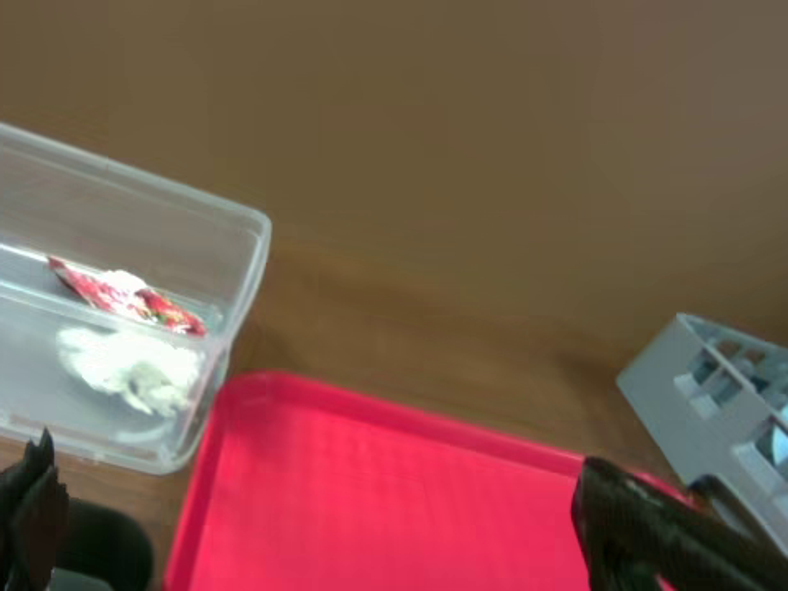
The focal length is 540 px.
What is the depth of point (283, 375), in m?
0.404
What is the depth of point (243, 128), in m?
0.571
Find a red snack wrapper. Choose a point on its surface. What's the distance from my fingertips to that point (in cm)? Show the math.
Where the fingertips would meet: pixel (313, 485), depth ≈ 9.5 cm
Red snack wrapper: pixel (115, 293), depth ≈ 41.4 cm
Ahead = object depth - fingertip depth = 41.4 - 9.5 = 31.9 cm
Right of the fingertips ≈ -15.7 cm
Down from the fingertips ≈ -3.7 cm
Total distance = √(ahead² + right² + down²) = √(31.9² + (-15.7)² + (-3.7)²) = 35.7 cm
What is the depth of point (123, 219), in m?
0.417
